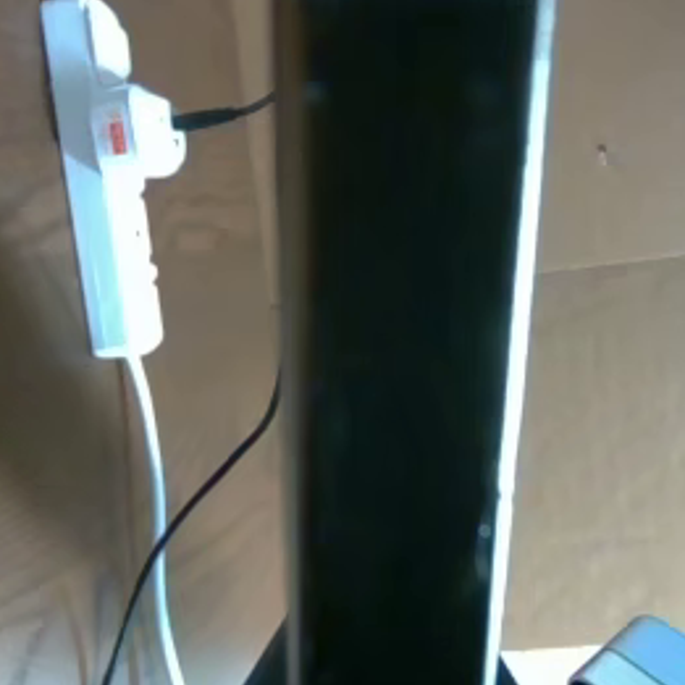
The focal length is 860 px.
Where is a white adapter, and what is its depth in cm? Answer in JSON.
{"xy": [122, 143], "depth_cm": 48.4}
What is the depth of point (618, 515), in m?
0.95
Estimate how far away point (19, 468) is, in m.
0.41
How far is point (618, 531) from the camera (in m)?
0.95
